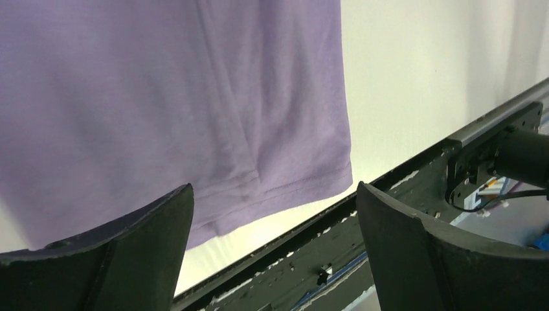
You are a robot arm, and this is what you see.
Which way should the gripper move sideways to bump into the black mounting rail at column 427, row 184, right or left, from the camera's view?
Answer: right
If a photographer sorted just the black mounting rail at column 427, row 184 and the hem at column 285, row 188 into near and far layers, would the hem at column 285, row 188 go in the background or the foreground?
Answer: the foreground
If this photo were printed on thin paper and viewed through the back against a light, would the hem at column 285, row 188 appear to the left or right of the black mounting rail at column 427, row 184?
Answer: right
